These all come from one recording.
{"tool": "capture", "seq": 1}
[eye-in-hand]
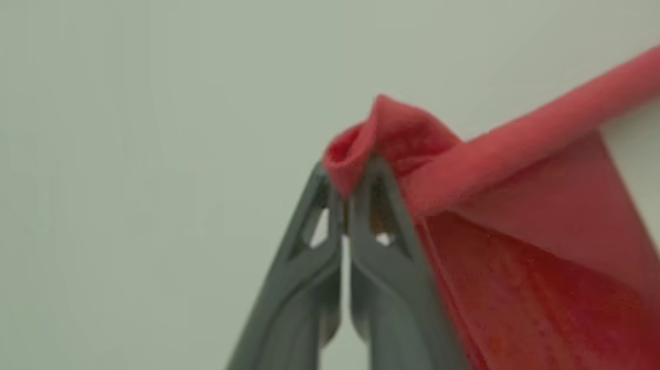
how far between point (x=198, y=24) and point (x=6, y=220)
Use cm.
Approximately 18.8 cm.
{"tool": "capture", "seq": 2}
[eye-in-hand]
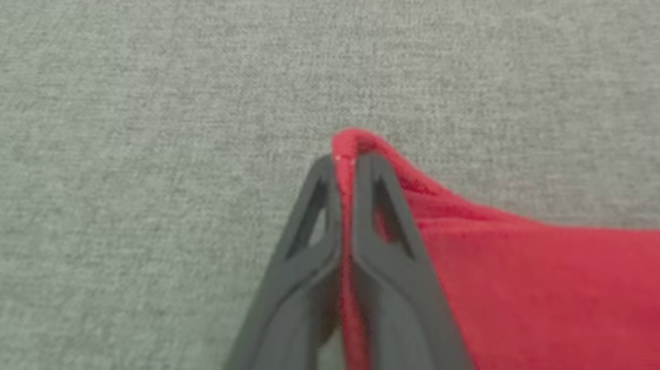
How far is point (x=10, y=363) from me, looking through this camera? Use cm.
Approximately 10.2 cm.
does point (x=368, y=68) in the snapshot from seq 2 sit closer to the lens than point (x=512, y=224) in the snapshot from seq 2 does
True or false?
False.
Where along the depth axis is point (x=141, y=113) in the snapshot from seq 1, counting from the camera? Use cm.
Approximately 39.7 cm.
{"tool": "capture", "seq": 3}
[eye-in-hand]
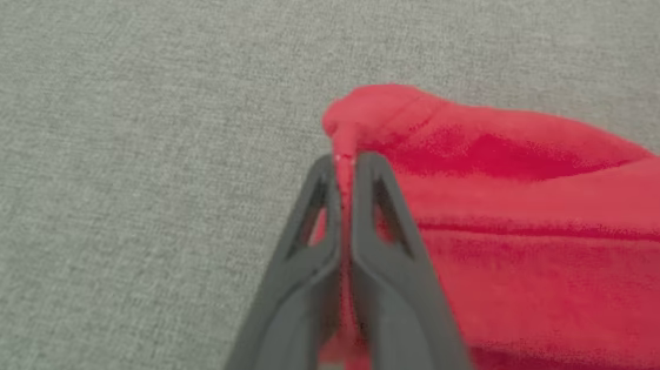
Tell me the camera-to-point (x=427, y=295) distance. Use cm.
Approximately 7.7 cm.
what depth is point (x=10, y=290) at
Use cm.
Approximately 14.8 cm.
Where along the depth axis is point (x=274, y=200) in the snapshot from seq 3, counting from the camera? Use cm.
Approximately 16.6 cm.
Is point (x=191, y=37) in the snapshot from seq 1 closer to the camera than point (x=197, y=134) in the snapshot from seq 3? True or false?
False.
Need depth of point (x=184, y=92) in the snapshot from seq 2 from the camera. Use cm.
Approximately 13.6 cm.
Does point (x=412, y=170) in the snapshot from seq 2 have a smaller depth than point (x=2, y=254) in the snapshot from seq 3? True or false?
True.
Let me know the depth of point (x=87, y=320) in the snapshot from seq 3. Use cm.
Approximately 14.4 cm.
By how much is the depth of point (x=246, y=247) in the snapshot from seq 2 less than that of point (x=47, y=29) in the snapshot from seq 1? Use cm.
28.1 cm.
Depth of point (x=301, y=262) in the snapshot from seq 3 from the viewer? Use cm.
Approximately 8.4 cm.
